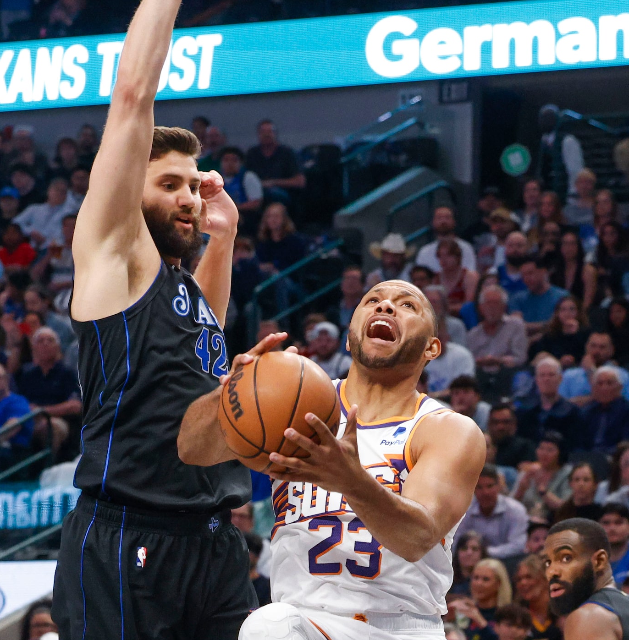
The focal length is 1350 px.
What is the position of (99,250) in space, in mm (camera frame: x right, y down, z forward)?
(-577, -187, 3609)

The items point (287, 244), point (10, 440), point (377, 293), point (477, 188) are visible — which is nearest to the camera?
point (377, 293)

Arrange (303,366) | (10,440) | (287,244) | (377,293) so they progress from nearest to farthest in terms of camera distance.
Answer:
(303,366) → (377,293) → (10,440) → (287,244)

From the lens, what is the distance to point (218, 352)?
391 cm

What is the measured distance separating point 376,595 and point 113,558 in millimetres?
750

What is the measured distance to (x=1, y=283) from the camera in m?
14.4

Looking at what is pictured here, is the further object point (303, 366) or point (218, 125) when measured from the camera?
point (218, 125)

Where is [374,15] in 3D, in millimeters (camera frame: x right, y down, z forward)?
(718, -3623, 15985)

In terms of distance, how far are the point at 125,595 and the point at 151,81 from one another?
1385 mm

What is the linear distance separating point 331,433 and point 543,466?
22.4ft

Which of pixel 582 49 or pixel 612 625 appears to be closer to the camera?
pixel 612 625

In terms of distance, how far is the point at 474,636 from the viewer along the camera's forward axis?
8.49 meters

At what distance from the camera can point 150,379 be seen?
12.1ft

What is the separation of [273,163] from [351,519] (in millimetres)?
11822

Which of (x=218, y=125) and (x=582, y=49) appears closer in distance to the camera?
(x=582, y=49)

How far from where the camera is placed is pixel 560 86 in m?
18.2

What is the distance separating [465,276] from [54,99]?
6.80 metres

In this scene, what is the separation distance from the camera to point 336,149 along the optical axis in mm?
16286

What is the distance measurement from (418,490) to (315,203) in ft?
41.0

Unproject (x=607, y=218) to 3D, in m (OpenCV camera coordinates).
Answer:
(2.74, -0.95, 12.63)

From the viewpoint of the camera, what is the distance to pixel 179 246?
390cm

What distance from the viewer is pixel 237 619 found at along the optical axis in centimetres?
380

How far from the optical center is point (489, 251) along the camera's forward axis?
13.3m
